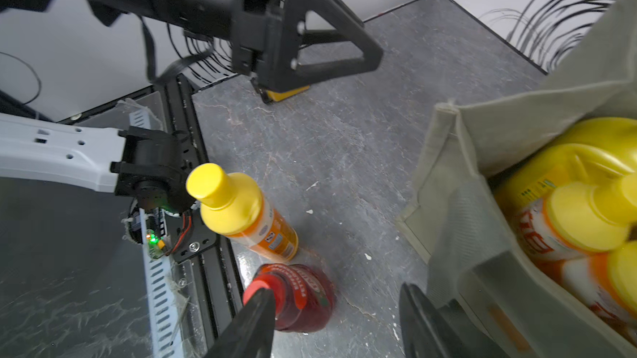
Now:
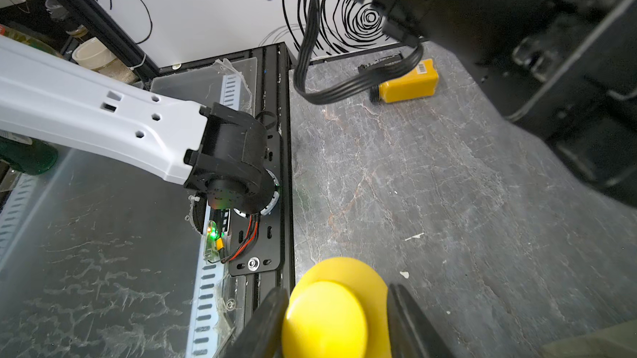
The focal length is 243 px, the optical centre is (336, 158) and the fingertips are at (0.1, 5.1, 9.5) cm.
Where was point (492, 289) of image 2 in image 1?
[364, 199]
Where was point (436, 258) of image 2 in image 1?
[328, 194]
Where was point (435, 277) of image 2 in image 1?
[329, 205]
